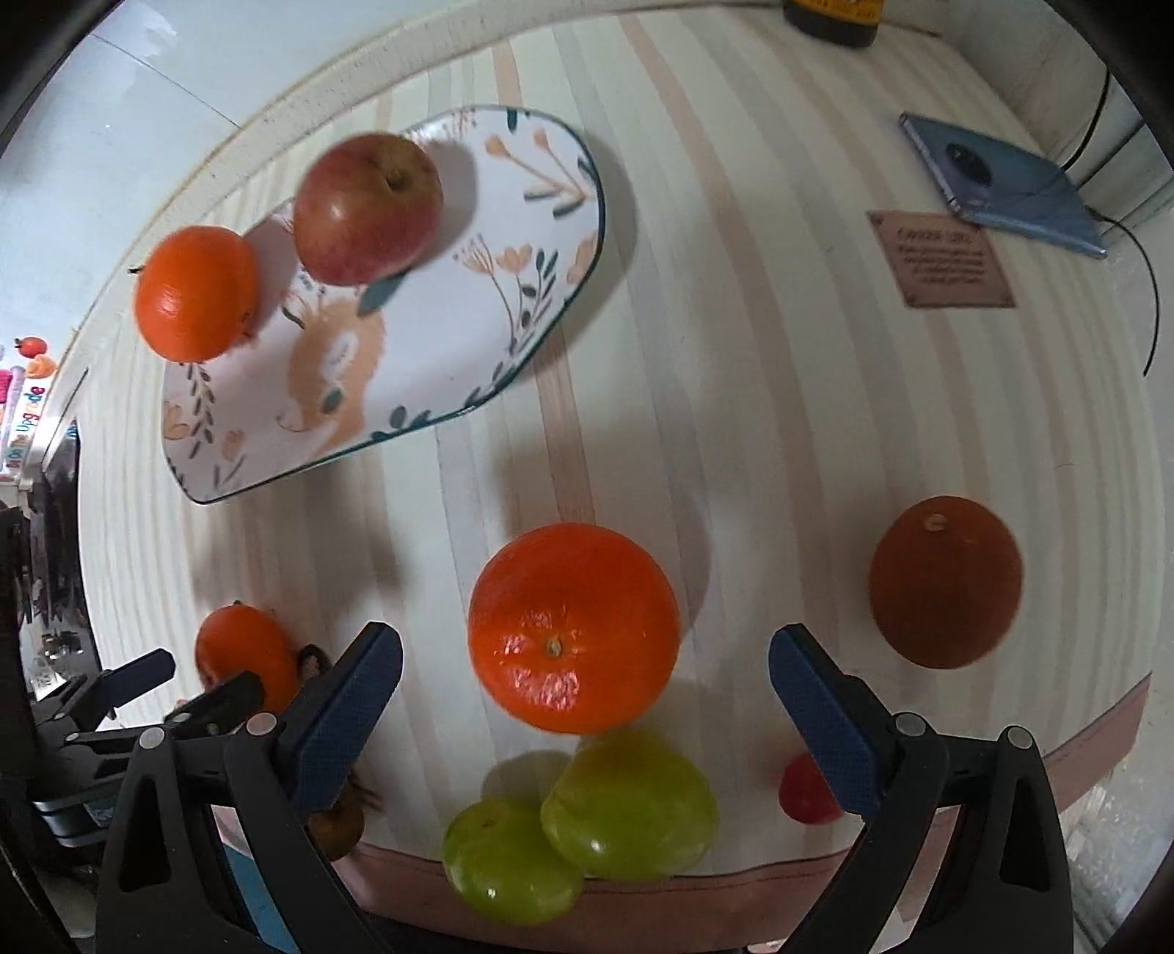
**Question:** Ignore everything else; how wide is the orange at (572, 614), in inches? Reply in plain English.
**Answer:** The span of the orange at (572, 614) from edge to edge is 2.4 inches.

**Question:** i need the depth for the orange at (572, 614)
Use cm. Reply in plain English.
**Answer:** In this image, the depth of the orange at (572, 614) is roughly 11.3 centimetres.

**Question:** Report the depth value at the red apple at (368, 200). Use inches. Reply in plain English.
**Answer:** The camera is separated from the red apple at (368, 200) by 4.8 inches.

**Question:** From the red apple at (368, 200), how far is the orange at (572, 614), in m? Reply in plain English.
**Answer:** The direct distance between the red apple at (368, 200) and the orange at (572, 614) works out to 0.153 metres.

